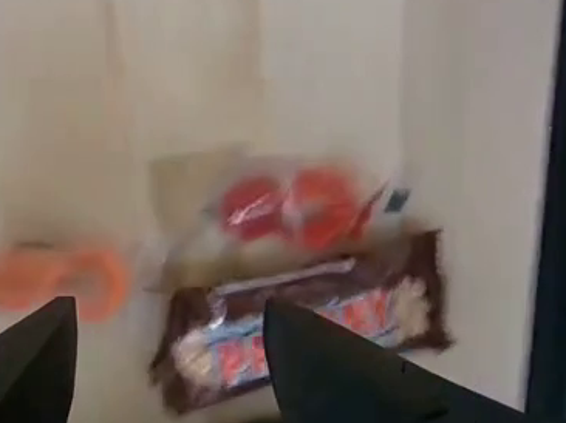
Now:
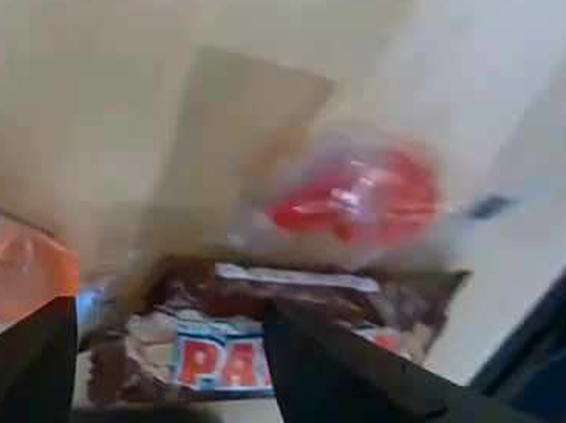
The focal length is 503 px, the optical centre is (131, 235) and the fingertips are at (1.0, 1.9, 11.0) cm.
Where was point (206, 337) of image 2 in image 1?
[230, 340]
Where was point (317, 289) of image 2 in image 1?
[303, 281]
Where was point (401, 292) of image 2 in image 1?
[382, 260]
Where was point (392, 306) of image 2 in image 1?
[375, 273]
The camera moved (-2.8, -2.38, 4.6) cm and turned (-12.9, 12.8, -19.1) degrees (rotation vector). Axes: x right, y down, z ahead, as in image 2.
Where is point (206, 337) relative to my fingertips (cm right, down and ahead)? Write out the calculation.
In image 1: (230, 340)
Lens distortion: small
Without the rotation = (230, 340) rotated by (12.9, -12.8, 19.1) degrees = (97, 233)
Disparity in x = 97 − 206 = -109 px
Pixels from centre = 97 − 131 = -34 px
Depth = (focal length × move right − pixels from centre × move ahead) / disparity = (503 × (-2.8) − (-34) × 4.6) / (-109) = (-1408.4 − (-156.4)) / (-109) = -1252 / (-109) = 11.5 cm
Right of the camera = (x − centre x) × depth / focal length = (206 − 131) × 11.5 / 503 = 1.7 cm
Down from the camera = (y − centre y) × depth / focal length = (337 − 235) × 11.5 / 503 = 2.3 cm
Offset = (right, down, depth) − fingertips = (1.7, 2.3, 11.5) − (1.0, 1.9, 11.0) = (0.7, 0.4, 0.5) cm
If I closed now, would that point be between the fingertips? yes
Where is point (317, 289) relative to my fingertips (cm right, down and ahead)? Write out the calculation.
In image 1: (303, 281)
Lens distortion: small
Without the rotation = (303, 281) rotated by (12.9, -12.8, 19.1) degrees = (181, 202)
Disparity in x = 181 − 317 = -136 px
Pixels from centre = 181 − 131 = 50 px
Depth = (focal length × move right − pixels from centre × move ahead) / disparity = (503 × (-2.8) − 50 × 4.6) / (-136) = (-1408.4 − 230) / (-136) = -1638.4 / (-136) = 12.0 cm
Right of the camera = (x − centre x) × depth / focal length = (317 − 131) × 12.0 / 503 = 4.4 cm
Down from the camera = (y − centre y) × depth / focal length = (289 − 235) × 12.0 / 503 = 1.3 cm
Offset = (right, down, depth) − fingertips = (4.4, 1.3, 12.0) − (1.0, 1.9, 11.0) = (3.4, -0.6, 1.0) cm
If I closed now, would that point be between the fingertips? maybe
